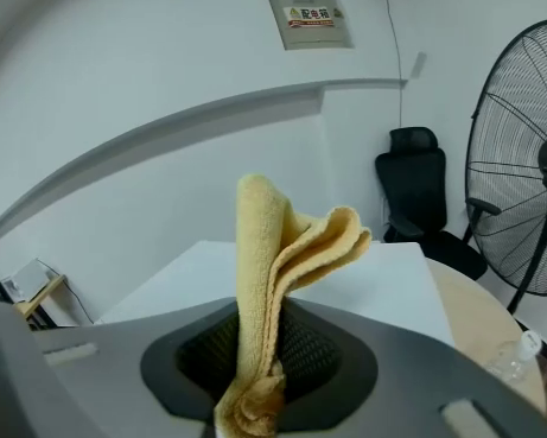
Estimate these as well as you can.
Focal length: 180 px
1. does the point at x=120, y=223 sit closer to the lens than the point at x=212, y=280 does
no
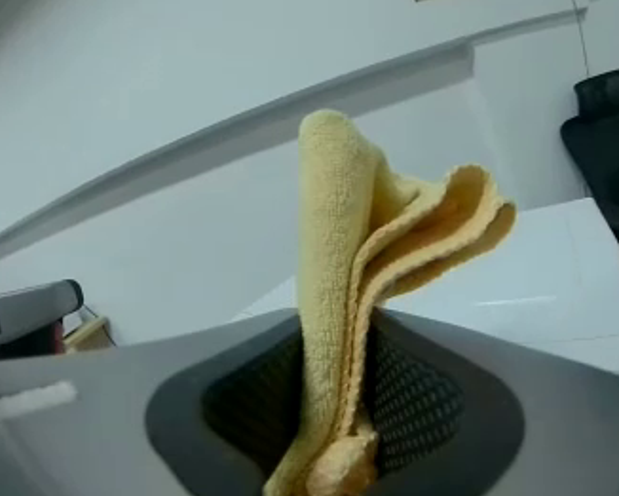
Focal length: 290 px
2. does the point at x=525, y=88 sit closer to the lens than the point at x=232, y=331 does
no
